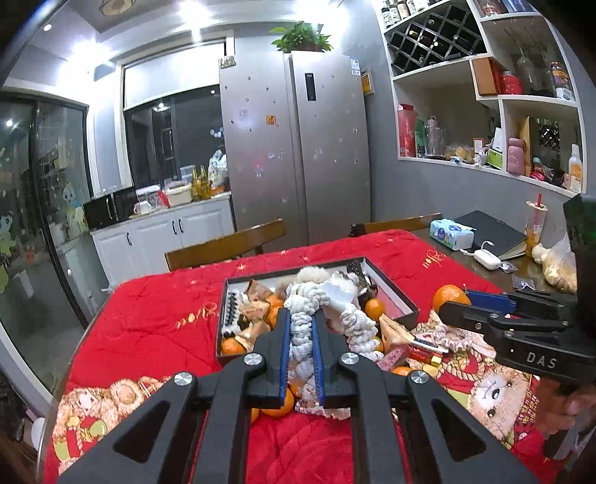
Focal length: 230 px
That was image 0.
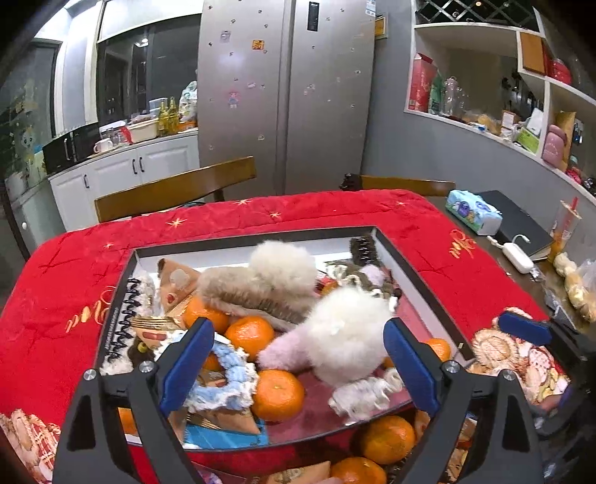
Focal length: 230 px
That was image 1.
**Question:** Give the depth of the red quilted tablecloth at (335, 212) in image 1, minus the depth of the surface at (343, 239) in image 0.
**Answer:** -11.8 in

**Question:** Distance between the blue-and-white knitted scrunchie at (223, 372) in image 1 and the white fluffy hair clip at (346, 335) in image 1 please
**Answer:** 3.3 in

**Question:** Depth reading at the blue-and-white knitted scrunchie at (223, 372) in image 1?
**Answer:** 5.2 in

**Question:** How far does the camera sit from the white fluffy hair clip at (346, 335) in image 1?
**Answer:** 4.7 in

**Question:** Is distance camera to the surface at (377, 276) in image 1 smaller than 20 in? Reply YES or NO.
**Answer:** YES

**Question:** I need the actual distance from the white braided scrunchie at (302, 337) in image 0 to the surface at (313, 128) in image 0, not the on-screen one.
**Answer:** 53.6 in

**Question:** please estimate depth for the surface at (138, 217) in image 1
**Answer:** 14.0 in

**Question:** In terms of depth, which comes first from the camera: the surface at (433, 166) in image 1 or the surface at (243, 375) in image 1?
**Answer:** The surface at (243, 375) in image 1

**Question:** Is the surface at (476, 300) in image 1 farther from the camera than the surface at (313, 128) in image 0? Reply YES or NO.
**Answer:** NO

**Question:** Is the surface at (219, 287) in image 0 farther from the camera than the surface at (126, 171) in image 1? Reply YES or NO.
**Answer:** NO

